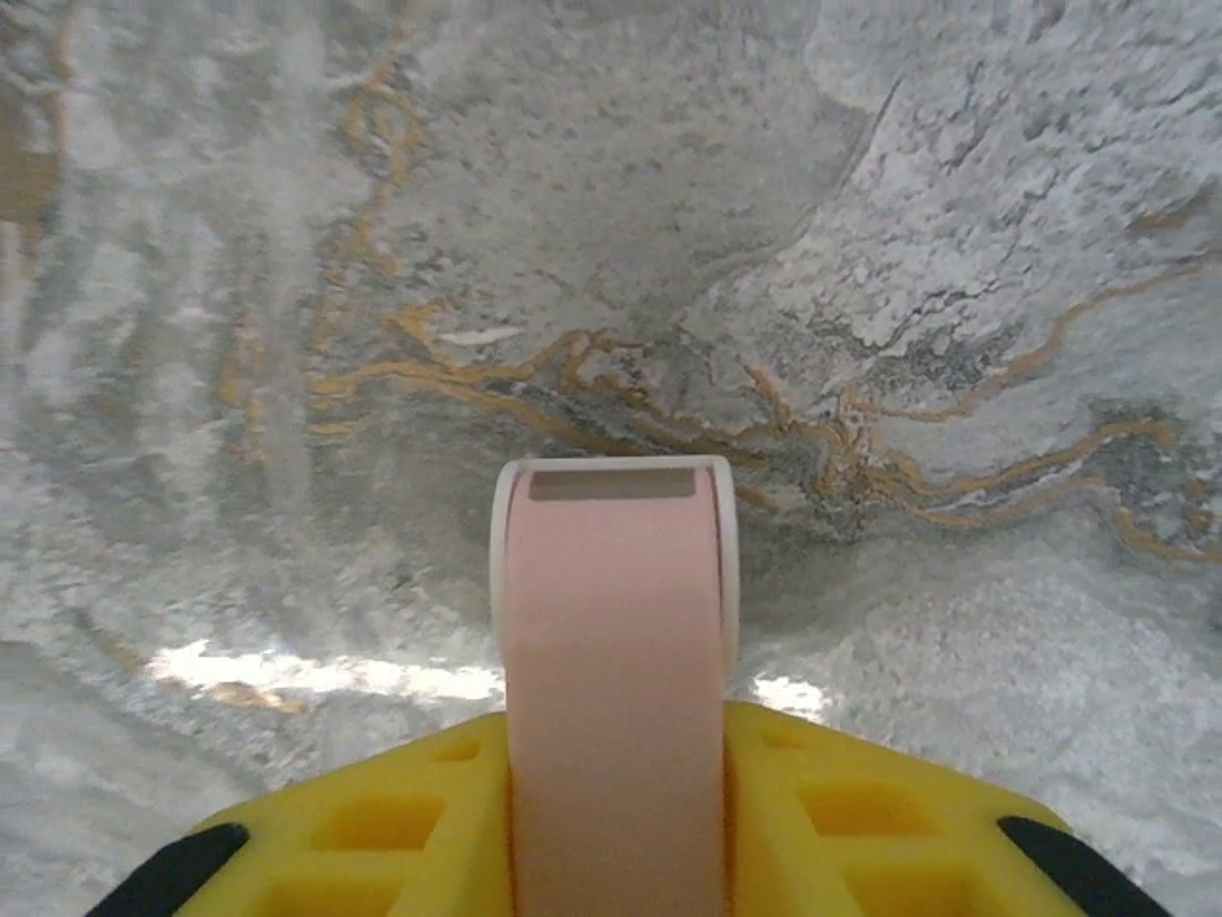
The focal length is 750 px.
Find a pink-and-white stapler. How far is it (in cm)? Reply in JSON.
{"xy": [615, 614], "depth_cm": 7.6}
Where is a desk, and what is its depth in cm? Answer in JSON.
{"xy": [955, 230], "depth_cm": 9.4}
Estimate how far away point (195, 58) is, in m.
0.091
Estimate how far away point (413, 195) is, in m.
0.095
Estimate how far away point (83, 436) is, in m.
0.105
